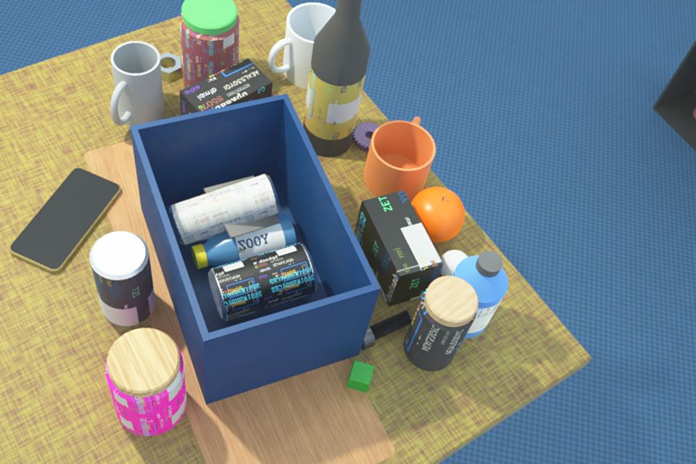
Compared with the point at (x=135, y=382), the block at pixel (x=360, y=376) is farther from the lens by 14 centimetres.
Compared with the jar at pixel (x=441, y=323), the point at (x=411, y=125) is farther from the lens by 23 centimetres.
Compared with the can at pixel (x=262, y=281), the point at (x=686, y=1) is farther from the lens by 192 centimetres.
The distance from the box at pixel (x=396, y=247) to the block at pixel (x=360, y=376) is 17 centimetres.
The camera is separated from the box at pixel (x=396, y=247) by 104 centimetres.
